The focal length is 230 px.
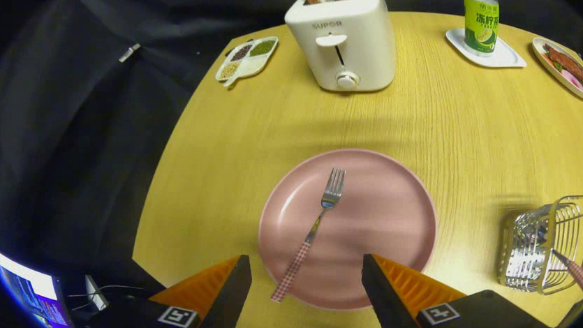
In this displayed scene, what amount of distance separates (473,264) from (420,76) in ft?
1.034

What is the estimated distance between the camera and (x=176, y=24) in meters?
0.578

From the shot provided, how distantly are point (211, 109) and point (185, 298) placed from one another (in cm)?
46.0

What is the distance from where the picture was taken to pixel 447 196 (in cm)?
21.1

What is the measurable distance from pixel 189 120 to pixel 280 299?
18.16 inches

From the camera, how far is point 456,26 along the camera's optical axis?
0.307 metres

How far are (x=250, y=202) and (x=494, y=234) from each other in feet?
1.050

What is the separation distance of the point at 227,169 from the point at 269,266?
0.191 m

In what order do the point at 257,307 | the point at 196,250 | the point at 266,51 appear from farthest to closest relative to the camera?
the point at 266,51
the point at 196,250
the point at 257,307

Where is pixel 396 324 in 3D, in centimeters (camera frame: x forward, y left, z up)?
(6.6, -4.4, -7.8)

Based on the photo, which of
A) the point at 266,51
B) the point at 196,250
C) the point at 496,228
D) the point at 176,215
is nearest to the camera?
the point at 496,228

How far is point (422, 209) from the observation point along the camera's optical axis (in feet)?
0.694

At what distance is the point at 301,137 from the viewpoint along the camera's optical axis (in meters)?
0.330

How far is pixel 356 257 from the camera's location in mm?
221

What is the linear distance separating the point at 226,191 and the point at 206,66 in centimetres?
73.3

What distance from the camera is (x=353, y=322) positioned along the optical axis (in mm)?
192

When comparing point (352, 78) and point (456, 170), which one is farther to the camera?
point (352, 78)

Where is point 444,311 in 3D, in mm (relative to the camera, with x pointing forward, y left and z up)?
(54, -58, -65)

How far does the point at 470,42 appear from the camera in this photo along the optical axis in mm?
242

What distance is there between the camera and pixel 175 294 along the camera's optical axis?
0.084 m

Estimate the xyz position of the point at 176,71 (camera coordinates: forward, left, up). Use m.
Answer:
(0.780, 0.472, 0.434)

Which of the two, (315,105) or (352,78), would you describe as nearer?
(352,78)

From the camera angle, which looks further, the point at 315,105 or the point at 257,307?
the point at 315,105
